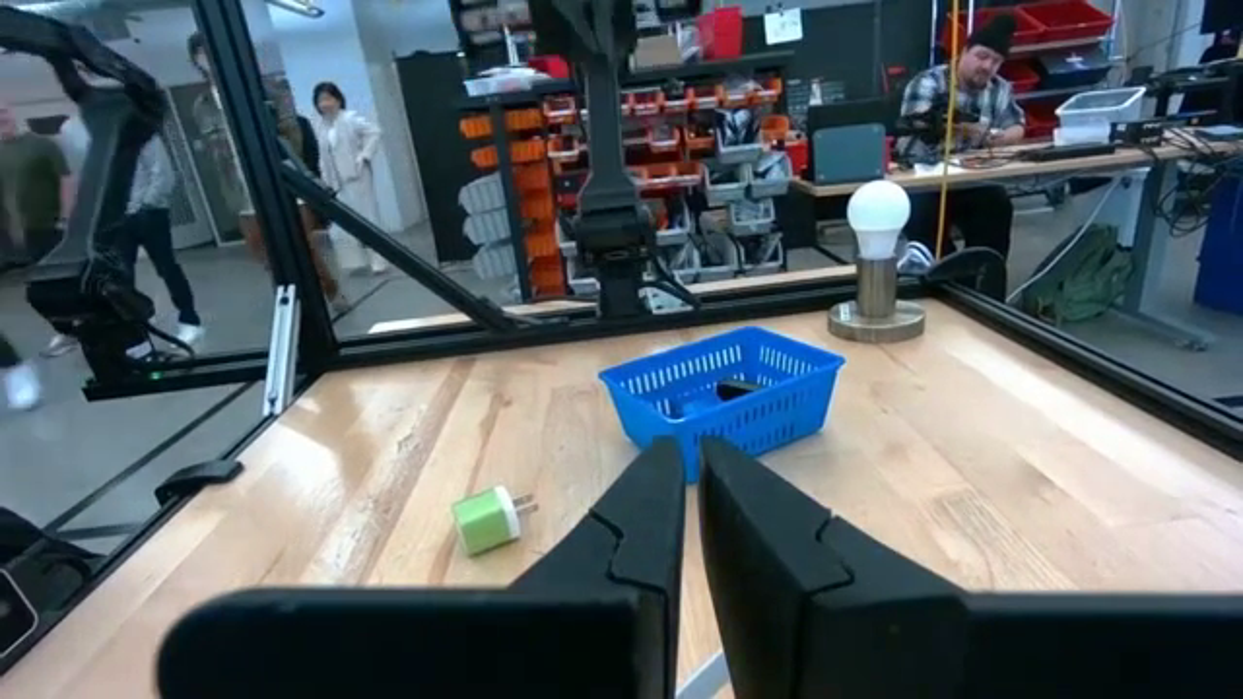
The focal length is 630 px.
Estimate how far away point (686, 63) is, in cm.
205.6
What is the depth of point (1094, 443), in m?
0.42
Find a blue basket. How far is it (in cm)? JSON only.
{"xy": [663, 387], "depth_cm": 51.2}
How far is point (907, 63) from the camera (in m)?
3.64
